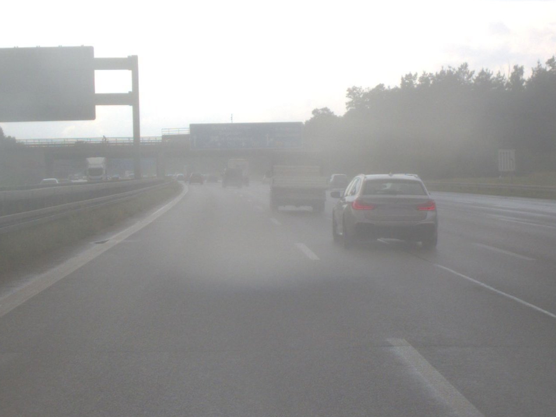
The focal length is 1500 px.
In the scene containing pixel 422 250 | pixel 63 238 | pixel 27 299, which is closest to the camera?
pixel 27 299

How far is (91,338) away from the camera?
44.8 ft

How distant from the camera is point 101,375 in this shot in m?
11.1

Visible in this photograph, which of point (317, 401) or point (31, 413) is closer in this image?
point (31, 413)

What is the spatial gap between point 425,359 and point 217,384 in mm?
2108

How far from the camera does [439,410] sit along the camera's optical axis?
31.6ft

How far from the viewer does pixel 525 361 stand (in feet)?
40.1

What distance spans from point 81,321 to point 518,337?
4308mm

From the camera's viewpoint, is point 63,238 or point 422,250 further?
point 63,238

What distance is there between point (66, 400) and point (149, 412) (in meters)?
0.96

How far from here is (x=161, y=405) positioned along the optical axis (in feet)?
31.8

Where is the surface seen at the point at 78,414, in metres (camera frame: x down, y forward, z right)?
(1.26, 9.28, -1.23)

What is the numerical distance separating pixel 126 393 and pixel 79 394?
1.09 ft

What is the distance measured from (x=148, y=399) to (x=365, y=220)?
1790 centimetres

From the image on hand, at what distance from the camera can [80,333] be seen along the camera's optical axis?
1378 cm

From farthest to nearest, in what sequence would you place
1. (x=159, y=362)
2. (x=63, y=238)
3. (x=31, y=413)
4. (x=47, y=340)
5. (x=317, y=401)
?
(x=63, y=238) → (x=47, y=340) → (x=159, y=362) → (x=317, y=401) → (x=31, y=413)

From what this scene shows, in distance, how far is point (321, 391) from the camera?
403 inches

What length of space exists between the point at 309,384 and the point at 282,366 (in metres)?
1.27

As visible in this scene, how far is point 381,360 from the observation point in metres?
12.1

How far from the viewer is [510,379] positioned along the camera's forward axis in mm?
10979

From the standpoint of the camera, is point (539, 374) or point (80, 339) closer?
point (539, 374)

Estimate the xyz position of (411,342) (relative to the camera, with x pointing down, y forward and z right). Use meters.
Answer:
(1.17, 13.19, 1.17)

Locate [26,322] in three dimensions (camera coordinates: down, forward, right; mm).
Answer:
(1142, 15103, -2530)
